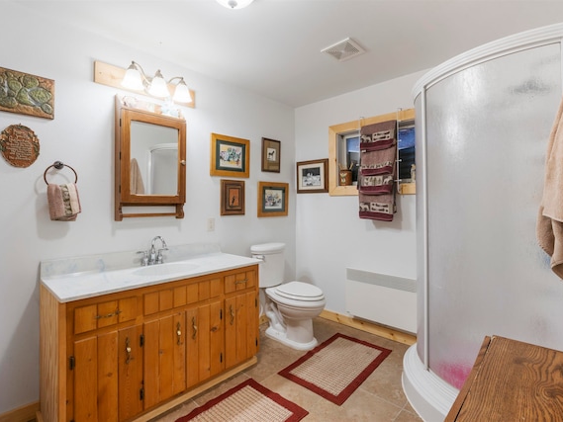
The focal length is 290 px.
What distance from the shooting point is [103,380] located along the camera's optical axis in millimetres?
1436

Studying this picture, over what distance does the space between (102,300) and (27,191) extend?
81cm

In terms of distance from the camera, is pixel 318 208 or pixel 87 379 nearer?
pixel 87 379

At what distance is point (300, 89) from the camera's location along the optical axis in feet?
9.19

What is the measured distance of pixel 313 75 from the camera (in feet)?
8.22

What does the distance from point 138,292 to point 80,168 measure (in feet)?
2.95

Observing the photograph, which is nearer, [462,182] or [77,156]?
[462,182]

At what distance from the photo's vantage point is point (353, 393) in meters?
1.85

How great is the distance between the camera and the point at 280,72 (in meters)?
2.44

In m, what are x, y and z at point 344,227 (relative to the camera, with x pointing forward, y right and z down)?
(2.91, 0.64, 0.17)

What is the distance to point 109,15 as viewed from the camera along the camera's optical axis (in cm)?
169

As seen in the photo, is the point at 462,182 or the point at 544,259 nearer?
the point at 544,259

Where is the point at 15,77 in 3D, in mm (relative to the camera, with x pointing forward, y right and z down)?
(1588, -1474, -740)

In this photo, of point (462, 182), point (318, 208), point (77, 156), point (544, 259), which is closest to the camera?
point (544, 259)

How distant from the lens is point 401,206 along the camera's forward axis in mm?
2519

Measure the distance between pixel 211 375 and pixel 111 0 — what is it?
90.5 inches

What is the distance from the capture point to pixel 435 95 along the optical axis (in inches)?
65.0

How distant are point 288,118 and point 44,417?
3.10 meters

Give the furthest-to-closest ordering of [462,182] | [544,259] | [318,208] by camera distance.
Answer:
[318,208] > [462,182] > [544,259]

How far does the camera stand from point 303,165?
324cm

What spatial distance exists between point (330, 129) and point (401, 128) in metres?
0.70

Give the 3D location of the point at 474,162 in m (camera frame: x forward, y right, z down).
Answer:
(1.47, 0.99, -0.25)

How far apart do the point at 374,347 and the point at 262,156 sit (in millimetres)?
2044
